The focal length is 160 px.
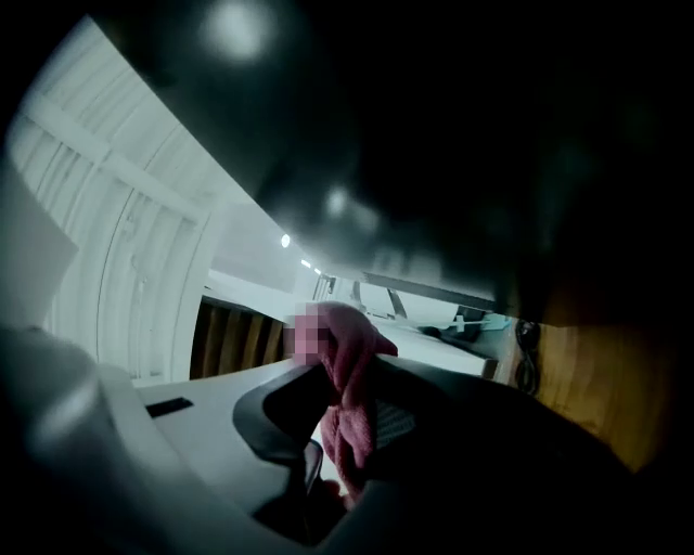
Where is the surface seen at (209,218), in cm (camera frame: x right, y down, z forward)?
(-122.9, -52.5, 121.1)

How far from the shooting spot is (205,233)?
120.8 cm

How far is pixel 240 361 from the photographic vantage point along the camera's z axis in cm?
177.1

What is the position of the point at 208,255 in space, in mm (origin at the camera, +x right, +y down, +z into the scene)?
(-1278, -192, 1287)

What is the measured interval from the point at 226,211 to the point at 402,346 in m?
1.90

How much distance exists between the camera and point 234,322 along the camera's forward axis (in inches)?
66.02

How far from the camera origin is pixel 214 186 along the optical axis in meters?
1.26

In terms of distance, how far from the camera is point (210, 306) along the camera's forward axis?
147.3cm

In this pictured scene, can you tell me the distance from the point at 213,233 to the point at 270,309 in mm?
963

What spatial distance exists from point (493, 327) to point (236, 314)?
7.836 feet

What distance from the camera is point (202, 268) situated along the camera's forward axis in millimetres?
1248

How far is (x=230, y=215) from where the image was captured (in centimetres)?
140.8

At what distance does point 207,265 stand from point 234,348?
1.06 meters

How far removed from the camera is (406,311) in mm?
1229

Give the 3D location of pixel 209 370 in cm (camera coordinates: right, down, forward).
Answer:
(-157.2, 111.0, 144.1)

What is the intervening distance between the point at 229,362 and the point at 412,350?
6.728 feet

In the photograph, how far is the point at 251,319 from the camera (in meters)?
1.88
